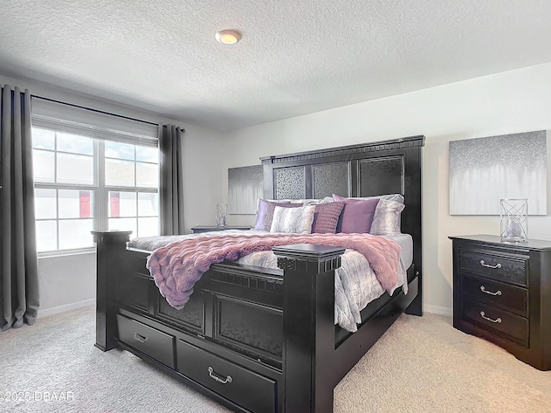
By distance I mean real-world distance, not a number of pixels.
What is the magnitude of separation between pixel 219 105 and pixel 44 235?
2.41 m

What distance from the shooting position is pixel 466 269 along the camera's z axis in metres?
2.69

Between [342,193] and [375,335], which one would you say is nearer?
[375,335]

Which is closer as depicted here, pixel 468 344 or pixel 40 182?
pixel 468 344

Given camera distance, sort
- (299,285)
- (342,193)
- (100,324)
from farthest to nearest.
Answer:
(342,193)
(100,324)
(299,285)

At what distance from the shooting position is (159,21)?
211 centimetres

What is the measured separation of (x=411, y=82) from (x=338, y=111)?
3.31 ft

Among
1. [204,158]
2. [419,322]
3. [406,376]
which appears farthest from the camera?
[204,158]

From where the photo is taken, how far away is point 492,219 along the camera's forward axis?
9.80 feet

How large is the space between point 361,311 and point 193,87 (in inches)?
108

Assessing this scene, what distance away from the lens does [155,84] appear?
3.20m

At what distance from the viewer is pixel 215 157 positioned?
517cm

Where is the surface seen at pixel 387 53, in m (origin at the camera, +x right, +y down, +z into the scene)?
(0.91, -1.25, 2.57)

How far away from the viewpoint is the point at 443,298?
3249 mm

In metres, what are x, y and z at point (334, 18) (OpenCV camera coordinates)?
(0.40, -1.25, 2.10)

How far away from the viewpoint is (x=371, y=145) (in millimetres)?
3474

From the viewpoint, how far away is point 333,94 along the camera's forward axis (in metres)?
3.51

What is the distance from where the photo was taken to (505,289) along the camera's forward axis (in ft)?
7.73

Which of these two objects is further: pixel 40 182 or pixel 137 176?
pixel 137 176

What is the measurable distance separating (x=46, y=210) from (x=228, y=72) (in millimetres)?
2413

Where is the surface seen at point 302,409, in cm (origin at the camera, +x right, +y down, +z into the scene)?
(11, 85, 131)

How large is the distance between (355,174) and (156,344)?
2.62 meters

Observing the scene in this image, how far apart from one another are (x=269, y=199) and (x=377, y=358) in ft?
8.32
